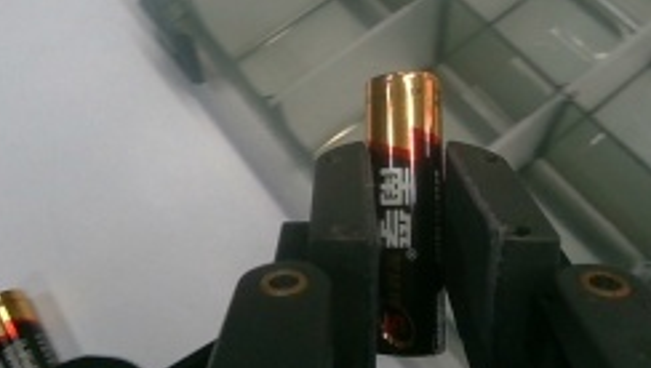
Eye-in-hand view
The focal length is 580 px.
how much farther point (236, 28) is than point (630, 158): 60 mm
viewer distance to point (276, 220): 194 mm
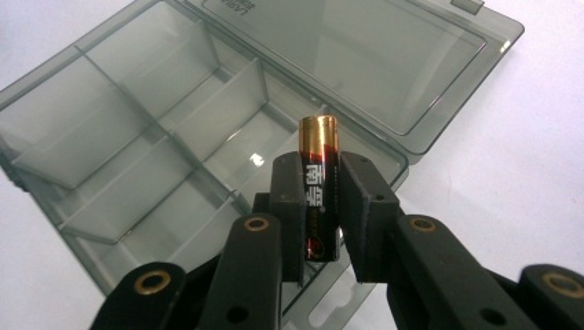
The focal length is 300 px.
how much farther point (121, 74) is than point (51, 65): 31 mm
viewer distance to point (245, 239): 65 mm
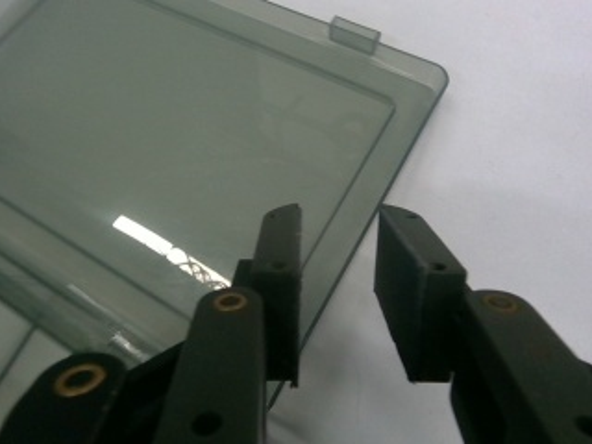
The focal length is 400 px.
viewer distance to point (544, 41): 153 mm
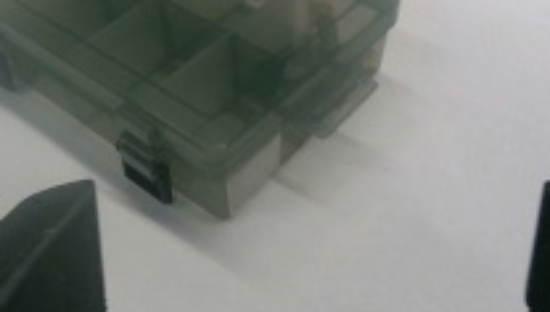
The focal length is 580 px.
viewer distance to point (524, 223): 252 mm
